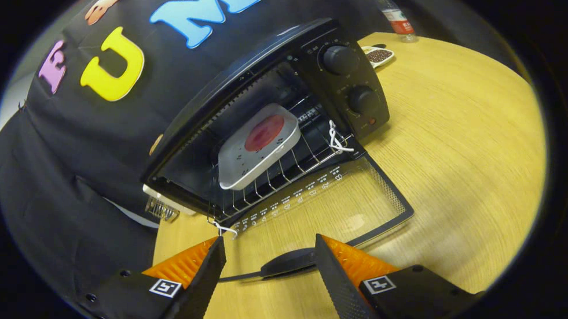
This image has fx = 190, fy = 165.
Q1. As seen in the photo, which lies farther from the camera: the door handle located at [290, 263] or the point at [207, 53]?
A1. the point at [207, 53]

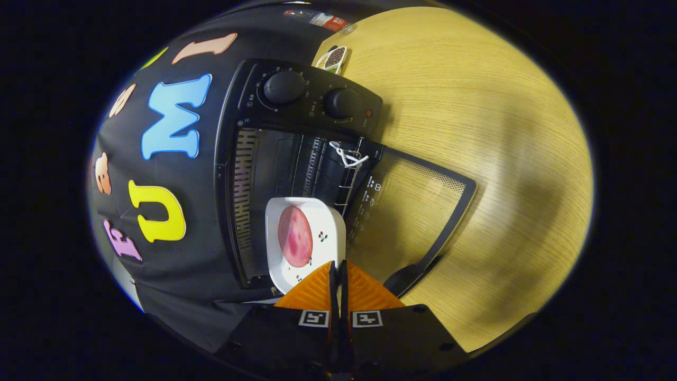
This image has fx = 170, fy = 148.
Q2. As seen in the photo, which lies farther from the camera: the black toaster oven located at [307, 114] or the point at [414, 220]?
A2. the point at [414, 220]

